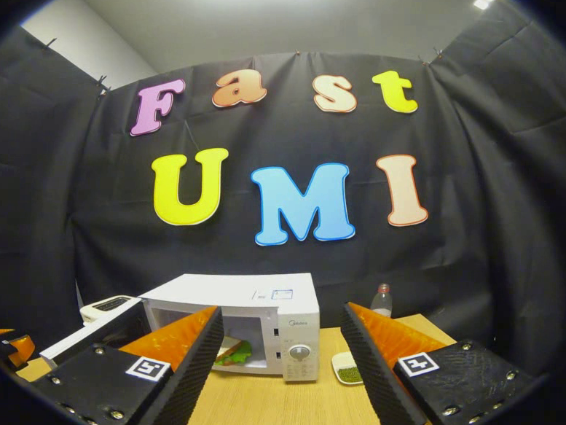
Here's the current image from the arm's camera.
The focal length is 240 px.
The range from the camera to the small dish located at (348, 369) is 426 millimetres.
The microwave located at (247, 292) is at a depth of 519 millimetres.
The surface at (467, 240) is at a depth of 698 millimetres.
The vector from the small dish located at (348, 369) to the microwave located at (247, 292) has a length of 334 millimetres.
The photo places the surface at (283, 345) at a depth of 394 millimetres.
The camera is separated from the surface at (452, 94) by 732 millimetres.
